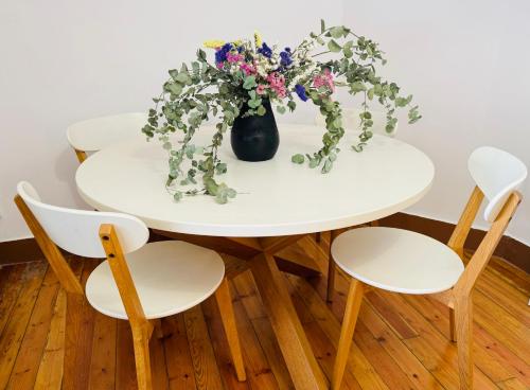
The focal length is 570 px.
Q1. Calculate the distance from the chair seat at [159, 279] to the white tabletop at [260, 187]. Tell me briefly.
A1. Roughly 43 cm in a straight line.

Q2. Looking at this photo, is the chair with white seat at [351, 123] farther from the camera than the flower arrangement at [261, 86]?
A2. Yep

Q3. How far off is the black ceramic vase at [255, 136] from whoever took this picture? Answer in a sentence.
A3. The camera is 184 cm from the black ceramic vase at [255, 136].

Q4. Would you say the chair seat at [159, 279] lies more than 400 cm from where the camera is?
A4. Nope

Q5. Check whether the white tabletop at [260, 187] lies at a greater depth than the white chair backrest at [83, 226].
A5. Yep

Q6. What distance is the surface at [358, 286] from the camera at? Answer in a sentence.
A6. The surface at [358, 286] sits about 177 cm away.

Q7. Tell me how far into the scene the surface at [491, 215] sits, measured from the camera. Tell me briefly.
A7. Estimated at 157 cm.

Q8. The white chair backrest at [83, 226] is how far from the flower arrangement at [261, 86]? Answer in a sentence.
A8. I'd say 65 cm.

